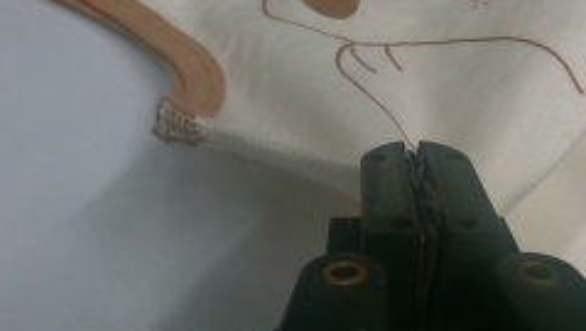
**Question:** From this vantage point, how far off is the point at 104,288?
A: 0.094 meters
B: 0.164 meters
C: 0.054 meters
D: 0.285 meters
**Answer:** B

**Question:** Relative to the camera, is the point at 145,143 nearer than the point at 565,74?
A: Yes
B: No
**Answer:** B

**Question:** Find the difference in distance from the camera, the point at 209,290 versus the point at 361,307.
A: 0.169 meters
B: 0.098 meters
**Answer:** B

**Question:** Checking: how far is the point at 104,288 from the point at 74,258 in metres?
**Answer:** 0.013 meters.

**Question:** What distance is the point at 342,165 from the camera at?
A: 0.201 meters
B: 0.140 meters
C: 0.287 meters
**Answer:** B

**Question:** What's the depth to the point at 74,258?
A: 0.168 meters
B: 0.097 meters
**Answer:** A

